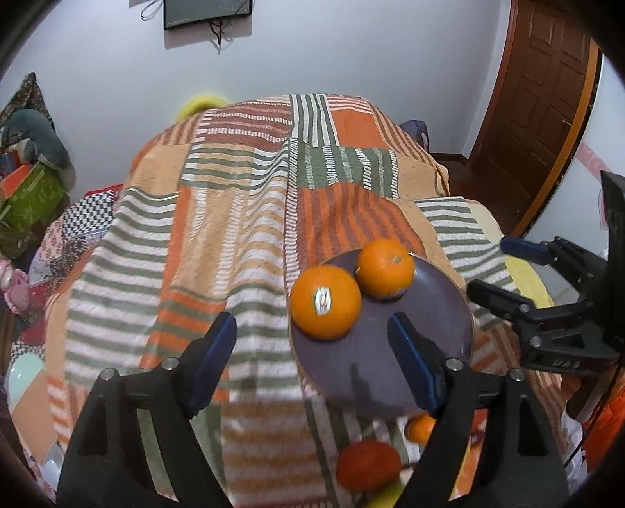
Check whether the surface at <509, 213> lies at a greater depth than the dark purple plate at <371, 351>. yes
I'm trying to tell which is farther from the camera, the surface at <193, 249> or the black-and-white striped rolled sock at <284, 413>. no black-and-white striped rolled sock in view
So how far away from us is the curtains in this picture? not in view
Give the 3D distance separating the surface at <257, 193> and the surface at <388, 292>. roughly 239 mm
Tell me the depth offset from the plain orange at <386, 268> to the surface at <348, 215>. roughly 117 mm
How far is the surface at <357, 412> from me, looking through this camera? roughly 162 mm
